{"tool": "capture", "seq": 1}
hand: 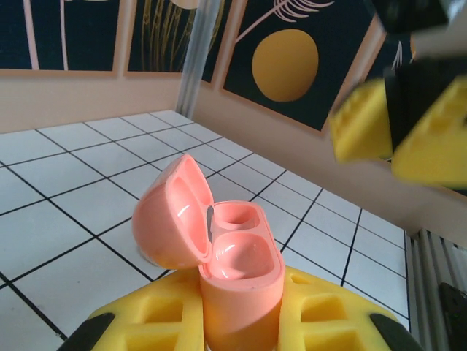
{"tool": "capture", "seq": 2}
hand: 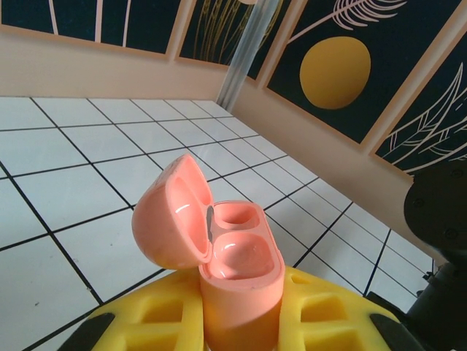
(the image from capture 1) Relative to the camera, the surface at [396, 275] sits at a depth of 49.0 centimetres.
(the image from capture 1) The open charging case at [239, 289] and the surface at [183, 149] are 61.8 centimetres apart.
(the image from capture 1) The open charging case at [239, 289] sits 6.3 centimetres from the camera.
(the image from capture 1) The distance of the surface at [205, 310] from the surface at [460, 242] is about 80.6 centimetres.
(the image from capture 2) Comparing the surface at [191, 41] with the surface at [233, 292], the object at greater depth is the surface at [191, 41].
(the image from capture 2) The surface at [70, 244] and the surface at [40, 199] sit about 7.4 centimetres from each other.
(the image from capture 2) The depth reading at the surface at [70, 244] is 30.0 centimetres.
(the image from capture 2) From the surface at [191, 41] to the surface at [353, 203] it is 54.8 centimetres.
